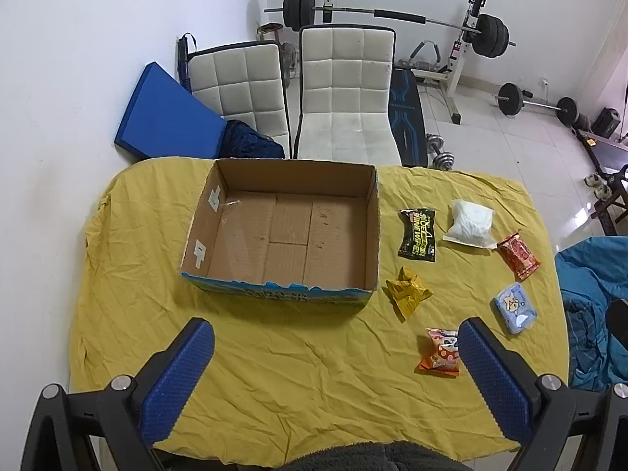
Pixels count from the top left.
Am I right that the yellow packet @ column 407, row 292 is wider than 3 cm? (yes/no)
Yes.

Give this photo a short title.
Empty box and snack packets on yellow cloth

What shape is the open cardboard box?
Rectangular

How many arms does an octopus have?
Eight

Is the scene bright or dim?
Bright and evenly lit

